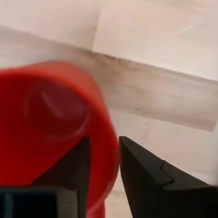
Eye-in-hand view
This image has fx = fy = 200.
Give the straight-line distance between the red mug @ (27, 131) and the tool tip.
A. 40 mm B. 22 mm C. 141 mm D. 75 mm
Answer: D.
